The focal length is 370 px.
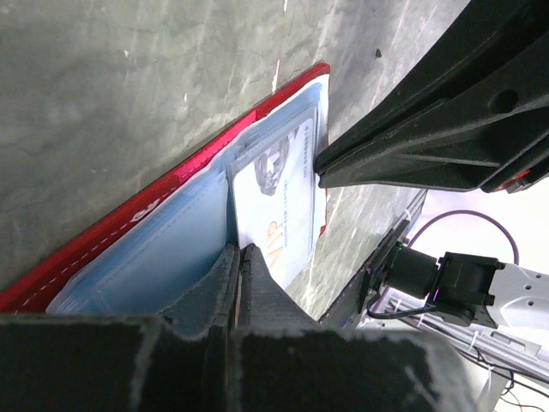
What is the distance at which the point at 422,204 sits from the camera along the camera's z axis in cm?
77.6

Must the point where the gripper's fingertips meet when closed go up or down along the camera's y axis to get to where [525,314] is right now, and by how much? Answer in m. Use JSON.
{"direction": "down", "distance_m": 0.101}

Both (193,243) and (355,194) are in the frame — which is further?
(355,194)

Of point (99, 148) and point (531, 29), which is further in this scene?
point (531, 29)

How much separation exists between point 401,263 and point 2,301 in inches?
19.63

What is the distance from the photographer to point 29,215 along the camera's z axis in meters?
0.077

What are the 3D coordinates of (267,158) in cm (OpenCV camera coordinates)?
(-0.3, -1.8, 14.3)

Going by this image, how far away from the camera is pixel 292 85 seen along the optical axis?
15.2 cm

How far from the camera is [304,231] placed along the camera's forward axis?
0.632 feet

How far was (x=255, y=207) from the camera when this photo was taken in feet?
0.476

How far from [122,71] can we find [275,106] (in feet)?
0.232

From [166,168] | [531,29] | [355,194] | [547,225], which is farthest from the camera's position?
[547,225]

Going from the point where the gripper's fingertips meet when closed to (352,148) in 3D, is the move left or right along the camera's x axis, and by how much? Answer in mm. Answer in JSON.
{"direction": "right", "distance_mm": 47}

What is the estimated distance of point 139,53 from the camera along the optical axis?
87 mm

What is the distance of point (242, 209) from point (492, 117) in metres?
0.097

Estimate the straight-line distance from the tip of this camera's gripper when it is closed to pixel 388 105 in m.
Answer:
0.087

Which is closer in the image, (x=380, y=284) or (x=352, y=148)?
(x=352, y=148)

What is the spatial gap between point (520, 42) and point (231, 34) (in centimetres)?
10.6

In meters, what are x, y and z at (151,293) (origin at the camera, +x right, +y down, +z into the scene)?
(-0.038, 0.027, 0.114)

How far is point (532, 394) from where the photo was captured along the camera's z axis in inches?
30.21

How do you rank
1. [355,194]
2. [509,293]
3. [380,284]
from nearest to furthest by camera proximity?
1. [355,194]
2. [509,293]
3. [380,284]

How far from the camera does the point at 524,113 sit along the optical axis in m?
0.150

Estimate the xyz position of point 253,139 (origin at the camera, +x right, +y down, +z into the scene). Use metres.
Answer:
(-0.008, -0.025, 0.137)

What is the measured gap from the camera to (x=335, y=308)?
0.377 meters

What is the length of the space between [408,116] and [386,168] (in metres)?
0.027

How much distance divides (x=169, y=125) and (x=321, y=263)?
0.653ft

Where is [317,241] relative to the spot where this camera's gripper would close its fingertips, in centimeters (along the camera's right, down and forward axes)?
(4.2, 0.6, 10.8)
